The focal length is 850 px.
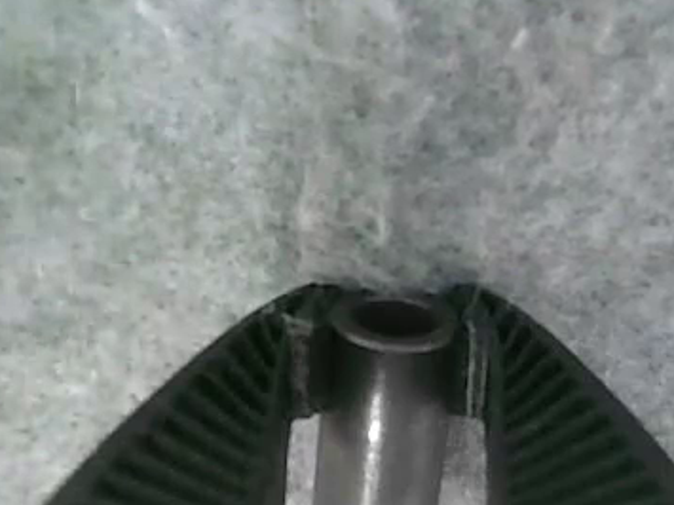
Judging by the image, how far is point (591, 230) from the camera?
114mm

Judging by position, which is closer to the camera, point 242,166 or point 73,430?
point 242,166

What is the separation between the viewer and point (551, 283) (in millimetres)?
118

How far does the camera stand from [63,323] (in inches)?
5.30

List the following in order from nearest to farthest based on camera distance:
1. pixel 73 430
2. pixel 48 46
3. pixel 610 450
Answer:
pixel 610 450, pixel 48 46, pixel 73 430

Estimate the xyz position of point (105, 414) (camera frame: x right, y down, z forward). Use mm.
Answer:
(-35, 24, 140)

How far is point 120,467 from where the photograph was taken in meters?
0.094

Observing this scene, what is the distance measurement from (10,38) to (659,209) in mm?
89

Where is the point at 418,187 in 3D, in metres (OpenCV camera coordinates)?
(0.011, -0.009, 0.116)

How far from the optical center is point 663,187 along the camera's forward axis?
0.110 m

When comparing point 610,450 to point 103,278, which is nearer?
point 610,450

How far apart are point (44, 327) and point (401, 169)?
0.195 feet

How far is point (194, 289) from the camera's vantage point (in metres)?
0.129

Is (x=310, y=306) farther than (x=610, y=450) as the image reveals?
Yes

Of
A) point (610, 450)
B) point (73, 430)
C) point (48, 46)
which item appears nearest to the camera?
point (610, 450)

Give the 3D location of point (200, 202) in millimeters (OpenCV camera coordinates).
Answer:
(-19, -7, 123)

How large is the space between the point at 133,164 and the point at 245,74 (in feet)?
0.069

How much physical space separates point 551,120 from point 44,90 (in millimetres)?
68

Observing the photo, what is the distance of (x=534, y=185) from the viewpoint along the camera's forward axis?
0.370 ft

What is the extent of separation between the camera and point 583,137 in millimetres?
109

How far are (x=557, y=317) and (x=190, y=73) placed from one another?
0.199 feet

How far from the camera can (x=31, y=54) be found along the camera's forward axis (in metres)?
0.118

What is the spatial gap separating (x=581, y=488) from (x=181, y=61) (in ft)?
0.237
